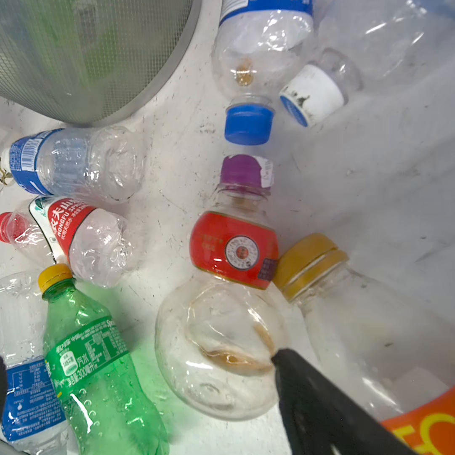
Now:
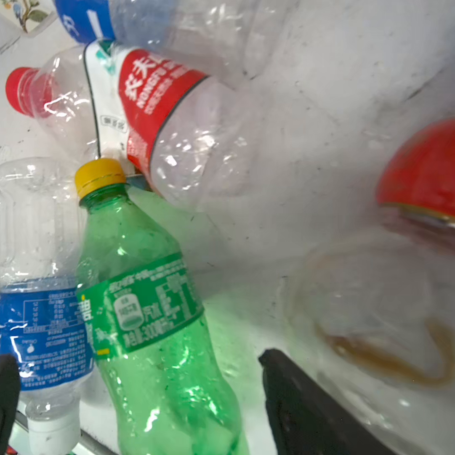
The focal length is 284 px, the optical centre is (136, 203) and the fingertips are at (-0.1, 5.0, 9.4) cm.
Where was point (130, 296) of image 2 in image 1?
[69, 353]
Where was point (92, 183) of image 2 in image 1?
[47, 283]
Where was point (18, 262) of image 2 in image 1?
[7, 348]
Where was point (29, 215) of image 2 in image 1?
[12, 314]
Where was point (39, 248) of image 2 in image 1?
[21, 334]
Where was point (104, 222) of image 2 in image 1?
[57, 307]
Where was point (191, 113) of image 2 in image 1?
[85, 234]
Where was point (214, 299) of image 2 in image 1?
[142, 345]
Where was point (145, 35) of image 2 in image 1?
[62, 190]
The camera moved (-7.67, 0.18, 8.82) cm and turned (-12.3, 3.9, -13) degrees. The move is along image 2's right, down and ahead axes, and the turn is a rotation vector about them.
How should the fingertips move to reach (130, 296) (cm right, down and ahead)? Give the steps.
In image 1: (69, 353)
Lens distortion: small
Without the rotation = (69, 353) rotated by (12.3, -3.9, 13) degrees = (31, 265)
Shift in x = 31 - 130 = -99 px
Pixels from centre = 31 - 136 = -105 px
Depth = (focal length * move right - pixels from centre * move ahead) / shift = (284 * (-7.67) - (-105) * 8.82) / (-99) = (-2178.28 - (-926.1)) / (-99) = -1252.18 / (-99) = 12.6 cm
Right of the camera: about -0.3 cm
Down from the camera: about 3.9 cm
Offset = (right, down, depth) - fingertips = (-0.3, 3.9, 12.6) - (-0.1, 5.0, 9.4) = (-0.2, -1.1, 3.2) cm
Between the fingers? no
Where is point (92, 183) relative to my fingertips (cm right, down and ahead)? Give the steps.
In image 1: (47, 283)
Lens distortion: small
Without the rotation = (47, 283) rotated by (12.3, -3.9, 13) degrees = (19, 198)
Shift in x = 19 - 92 = -73 px
Pixels from centre = 19 - 136 = -117 px
Depth = (focal length * move right - pixels from centre * move ahead) / shift = (284 * (-7.67) - (-117) * 8.82) / (-73) = (-2178.28 - (-1031.94)) / (-73) = -1146.34 / (-73) = 15.7 cm
Right of the camera = (x - centre x) * depth / focal length = (92 - 136) * 15.7 / 284 = -2.4 cm
Down from the camera = (y - centre y) * depth / focal length = (183 - 203) * 15.7 / 284 = -1.1 cm
Offset = (right, down, depth) - fingertips = (-2.4, -1.1, 15.7) - (-0.1, 5.0, 9.4) = (-2.3, -6.1, 6.3) cm
Between the fingers? no
